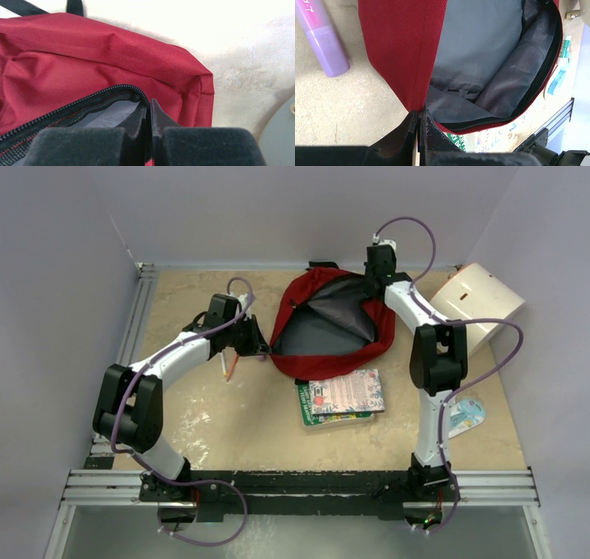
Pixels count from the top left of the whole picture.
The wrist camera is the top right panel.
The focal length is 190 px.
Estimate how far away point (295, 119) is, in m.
0.183
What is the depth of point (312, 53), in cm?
17.9
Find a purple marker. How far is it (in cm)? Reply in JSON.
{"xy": [314, 22], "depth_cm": 16.3}
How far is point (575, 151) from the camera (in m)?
0.463
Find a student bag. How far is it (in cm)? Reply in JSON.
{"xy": [395, 40], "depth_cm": 13.0}
